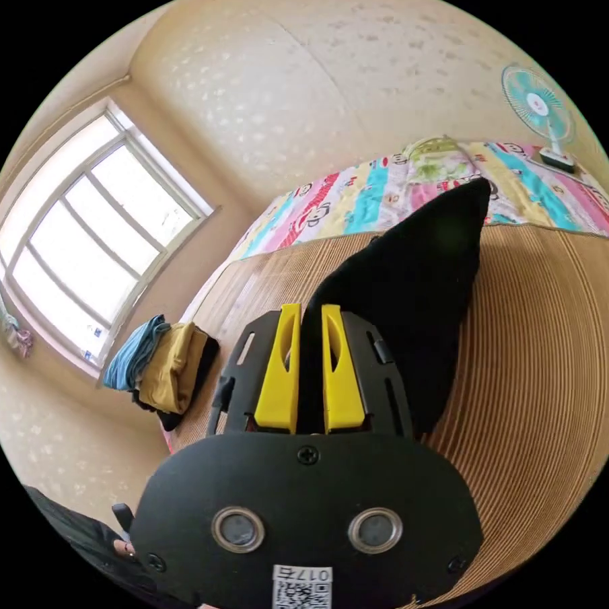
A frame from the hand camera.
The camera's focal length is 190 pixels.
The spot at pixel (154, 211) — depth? 55.6 inches
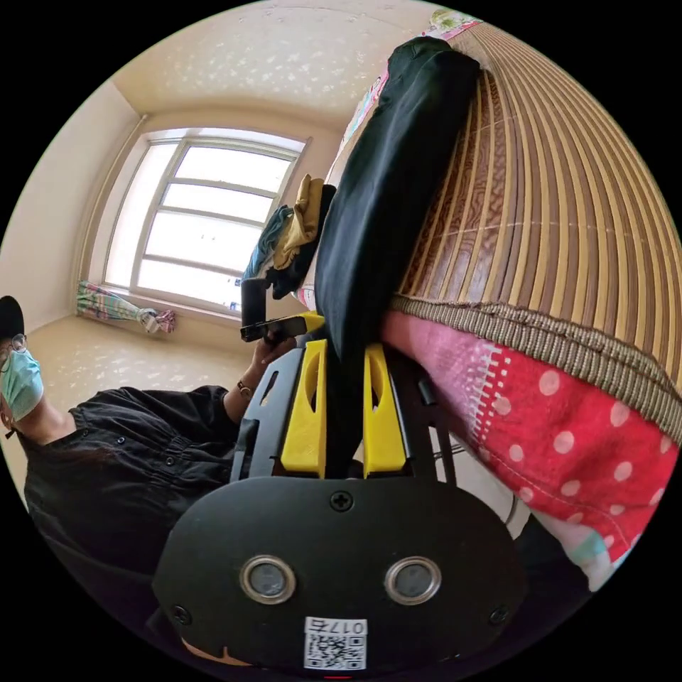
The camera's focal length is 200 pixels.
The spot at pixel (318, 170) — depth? 59.3 inches
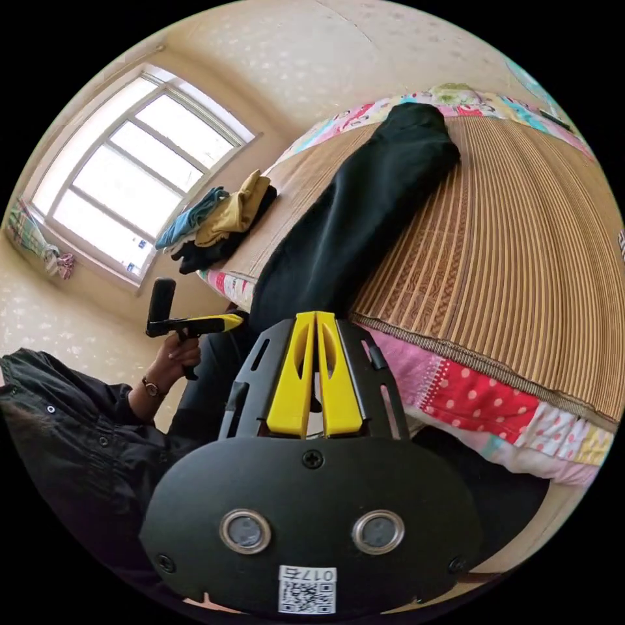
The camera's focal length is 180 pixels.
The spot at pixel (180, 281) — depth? 56.5 inches
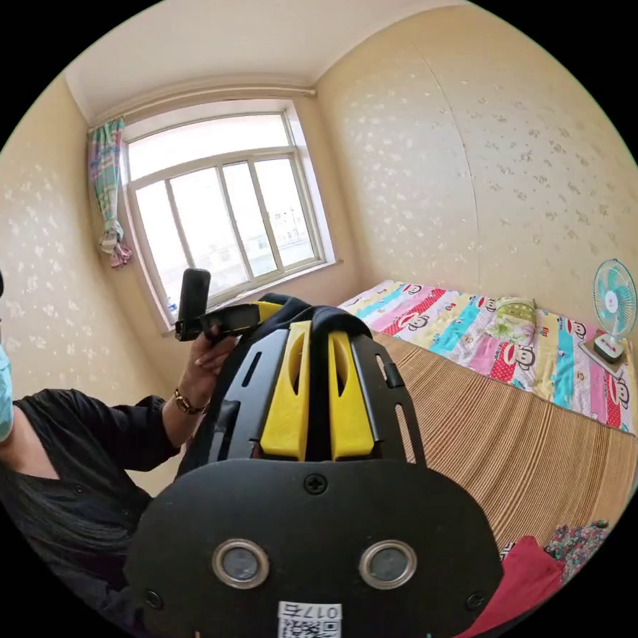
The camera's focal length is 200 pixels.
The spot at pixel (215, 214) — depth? 70.7 inches
